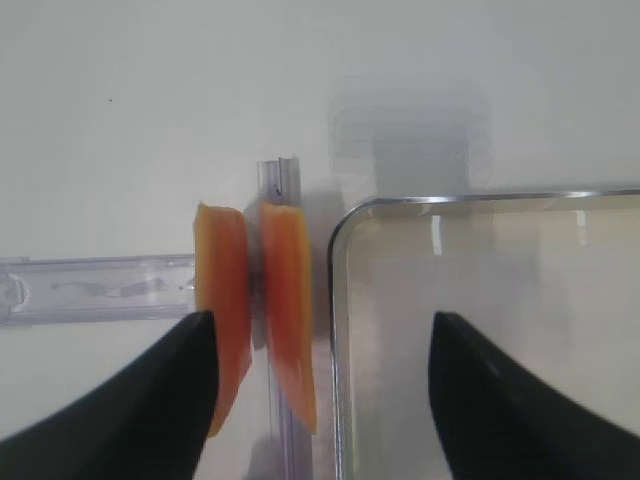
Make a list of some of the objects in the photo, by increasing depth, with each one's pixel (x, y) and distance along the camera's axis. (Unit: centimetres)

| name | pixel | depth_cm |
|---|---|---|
| orange sponge | [220, 234] | 19.6 |
| orange sponge | [285, 237] | 20.0 |
| clear plastic bar | [279, 180] | 27.0 |
| clear plastic bar | [150, 287] | 27.5 |
| clear plastic tray | [552, 280] | 27.6 |

